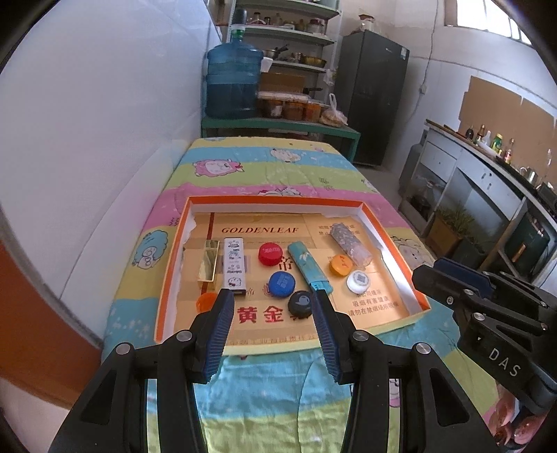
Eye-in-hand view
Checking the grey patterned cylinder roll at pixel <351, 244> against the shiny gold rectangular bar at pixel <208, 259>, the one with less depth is the shiny gold rectangular bar.
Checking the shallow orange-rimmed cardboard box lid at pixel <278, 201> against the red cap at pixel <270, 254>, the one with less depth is the red cap.
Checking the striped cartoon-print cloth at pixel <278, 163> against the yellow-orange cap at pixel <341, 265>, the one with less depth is the yellow-orange cap.
